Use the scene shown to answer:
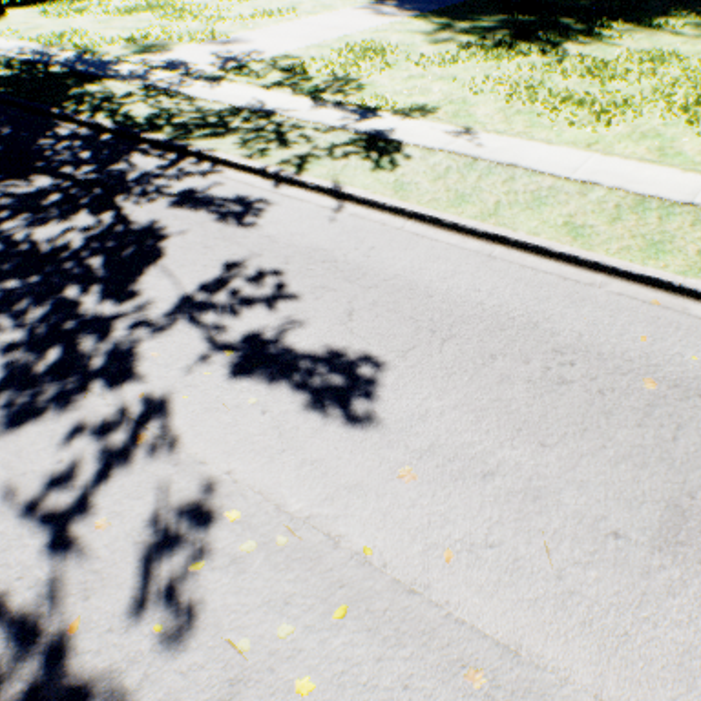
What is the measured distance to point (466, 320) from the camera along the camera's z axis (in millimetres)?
5928

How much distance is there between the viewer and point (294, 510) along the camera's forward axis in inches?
171

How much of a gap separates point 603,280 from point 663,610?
153 inches

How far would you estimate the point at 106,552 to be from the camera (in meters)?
4.29

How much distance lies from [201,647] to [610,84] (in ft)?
43.6

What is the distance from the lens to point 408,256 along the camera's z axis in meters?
7.06

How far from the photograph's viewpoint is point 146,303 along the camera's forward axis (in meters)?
6.71

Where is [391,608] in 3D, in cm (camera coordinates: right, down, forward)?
(28, 160, 368)

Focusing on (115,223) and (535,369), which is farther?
(115,223)

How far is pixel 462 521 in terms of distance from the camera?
409 cm

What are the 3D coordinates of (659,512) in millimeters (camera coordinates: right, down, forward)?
(2215, 1155, 3916)

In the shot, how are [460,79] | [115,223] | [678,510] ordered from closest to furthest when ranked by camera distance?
[678,510], [115,223], [460,79]

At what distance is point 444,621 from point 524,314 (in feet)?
11.0

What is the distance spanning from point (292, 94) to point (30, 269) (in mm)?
7164

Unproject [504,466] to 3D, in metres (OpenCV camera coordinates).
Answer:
(1.21, 0.89, 4.41)

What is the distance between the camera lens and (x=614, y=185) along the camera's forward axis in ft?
26.1

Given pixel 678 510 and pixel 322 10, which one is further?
pixel 322 10

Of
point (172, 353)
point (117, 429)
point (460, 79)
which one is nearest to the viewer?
point (117, 429)

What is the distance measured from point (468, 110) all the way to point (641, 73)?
493cm

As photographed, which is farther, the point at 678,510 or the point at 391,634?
the point at 678,510

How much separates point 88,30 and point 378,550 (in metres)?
21.5

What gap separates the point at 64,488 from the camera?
4787mm

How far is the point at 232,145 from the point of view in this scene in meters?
10.3
